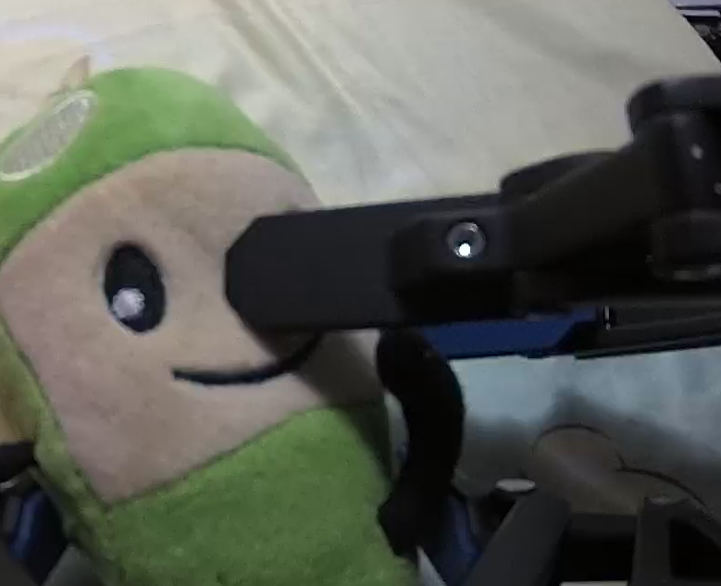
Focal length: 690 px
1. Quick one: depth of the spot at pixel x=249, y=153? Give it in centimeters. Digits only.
10.9
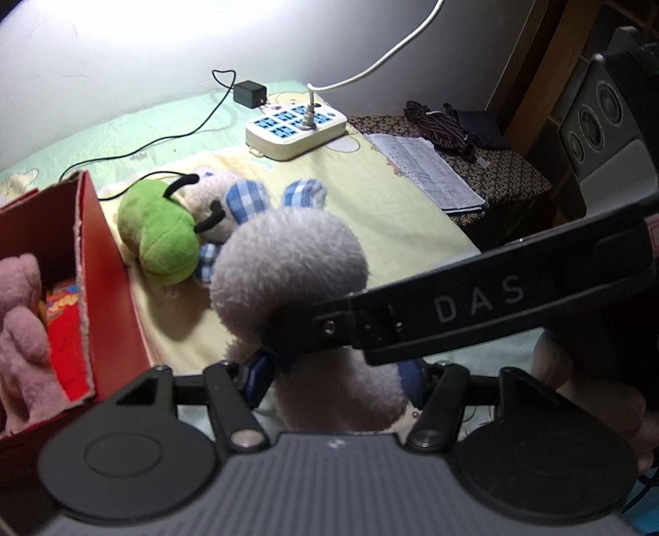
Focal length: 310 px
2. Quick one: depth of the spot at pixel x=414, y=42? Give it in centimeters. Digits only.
70.6
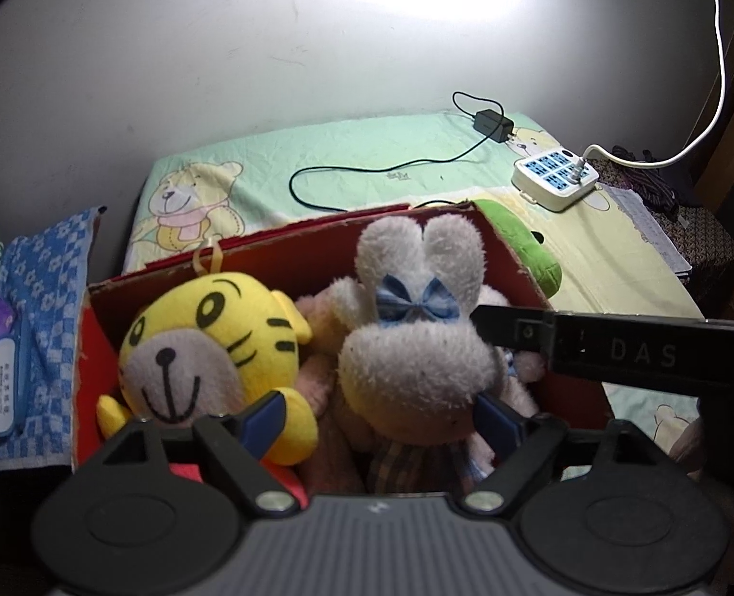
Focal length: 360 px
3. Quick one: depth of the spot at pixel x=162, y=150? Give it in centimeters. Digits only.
52.8
